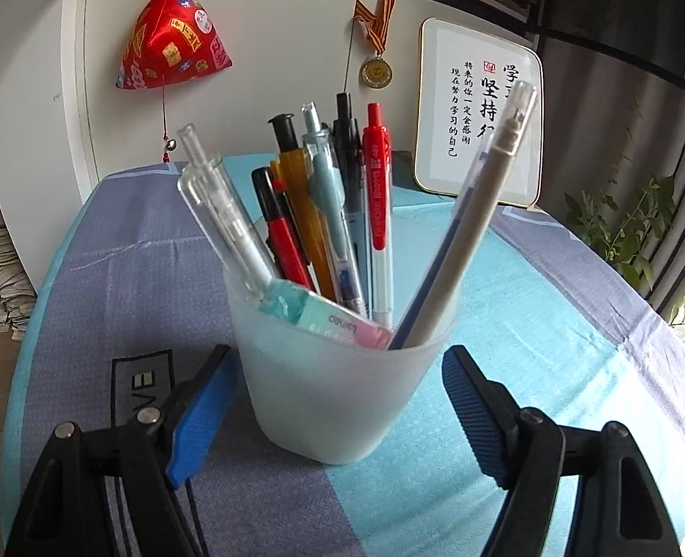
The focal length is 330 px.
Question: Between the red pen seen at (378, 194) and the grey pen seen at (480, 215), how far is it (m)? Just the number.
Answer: 0.038

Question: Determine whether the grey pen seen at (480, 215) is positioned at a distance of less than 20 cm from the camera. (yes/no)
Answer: yes

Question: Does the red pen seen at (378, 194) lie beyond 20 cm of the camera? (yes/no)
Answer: no

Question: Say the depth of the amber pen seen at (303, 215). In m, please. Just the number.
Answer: 0.103

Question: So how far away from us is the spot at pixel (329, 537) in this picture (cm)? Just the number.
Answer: 10.5

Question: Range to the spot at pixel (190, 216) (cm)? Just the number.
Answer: 27.4

